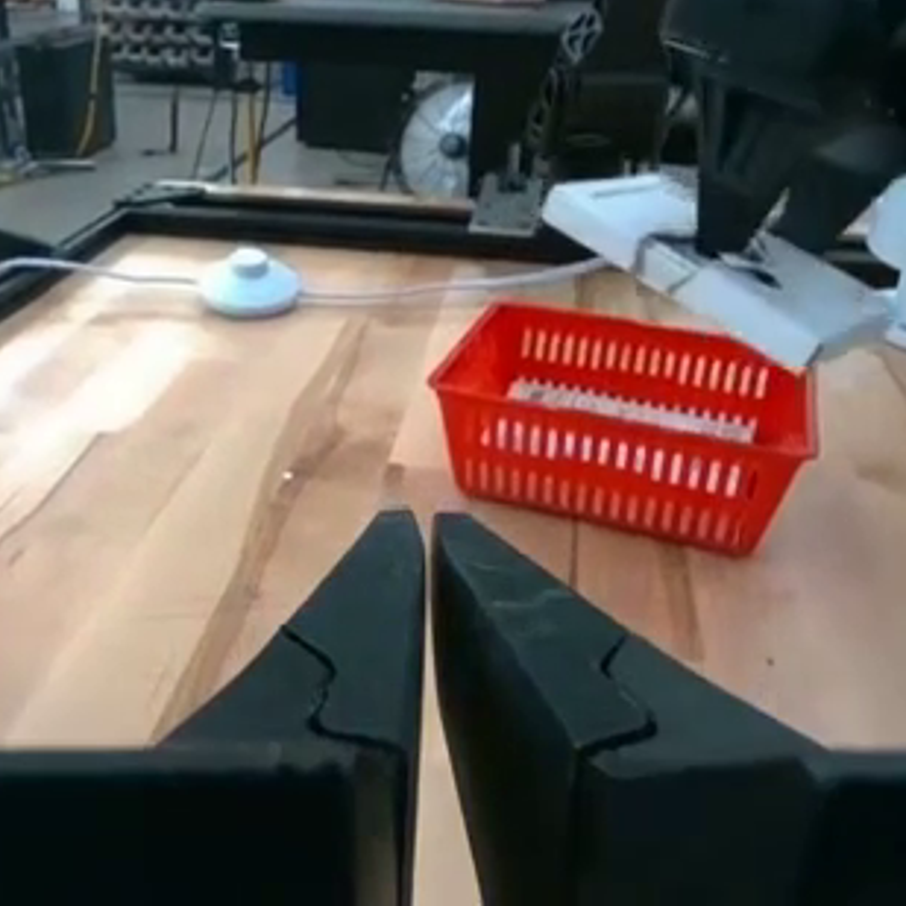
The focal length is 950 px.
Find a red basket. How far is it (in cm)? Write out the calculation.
Position in the image: (667, 482)
Edges: (432, 378), (800, 462)
Span in pixels = sqrt((800 - 432)^2 + (462 - 378)^2) = 377 px
Physical span: about 15.7 cm
Distance = focal length * physical span / span in pixels = 950 * 15.7 / 377 = 39.6 cm
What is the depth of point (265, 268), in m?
0.66
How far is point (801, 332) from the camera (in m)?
0.33
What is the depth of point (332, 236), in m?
0.77
